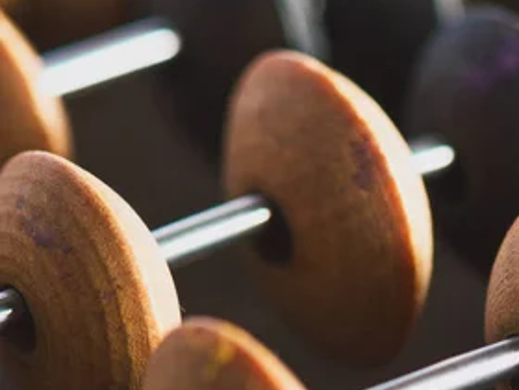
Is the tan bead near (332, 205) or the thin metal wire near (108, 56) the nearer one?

Of the tan bead near (332, 205) and the thin metal wire near (108, 56), nearest the camera position is the tan bead.

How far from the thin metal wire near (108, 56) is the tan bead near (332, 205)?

The tan bead near (332, 205) and the thin metal wire near (108, 56) are 5.0 centimeters apart.

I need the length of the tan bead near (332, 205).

The maximum extent of the tan bead near (332, 205) is roughly 2.8 centimeters.

